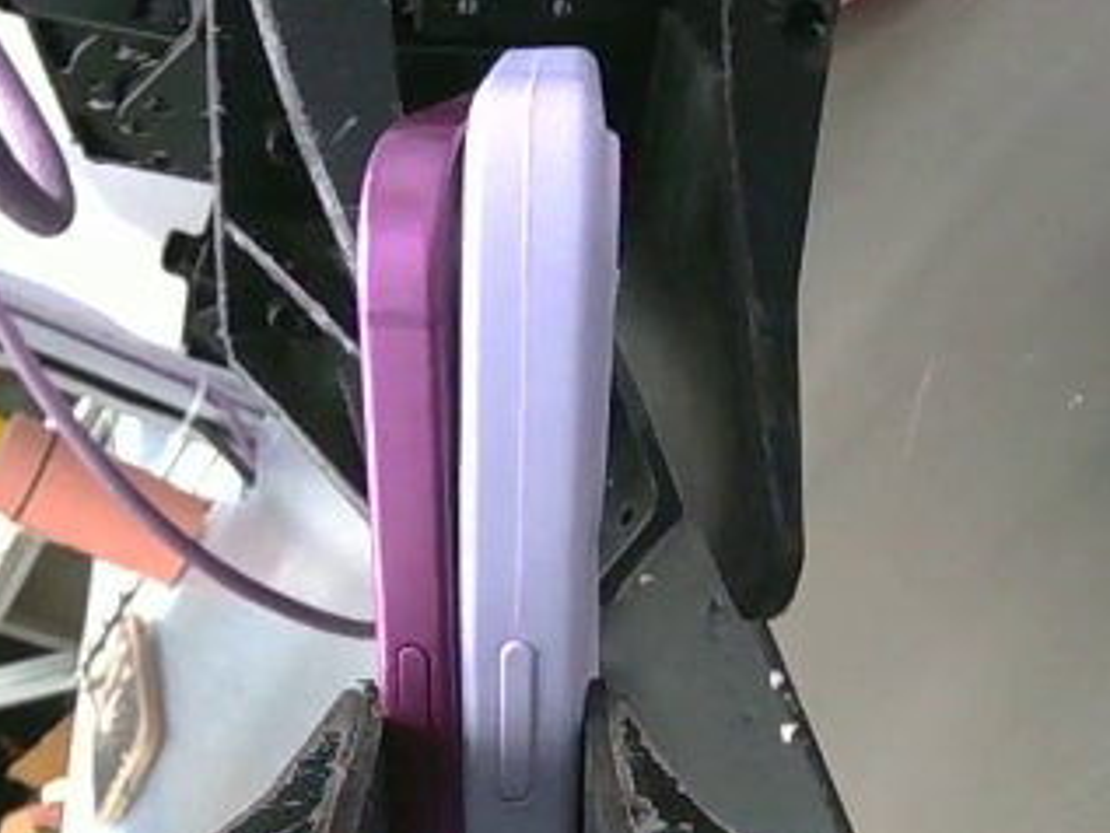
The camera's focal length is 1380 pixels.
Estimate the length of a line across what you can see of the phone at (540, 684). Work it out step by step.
True size ≈ 1.2 cm
Edges: (463, 684), (590, 684)
Apparent size = 590 − 463 = 127 px
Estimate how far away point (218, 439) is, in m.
0.83
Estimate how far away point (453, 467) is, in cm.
12.7
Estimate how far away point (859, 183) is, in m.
0.41
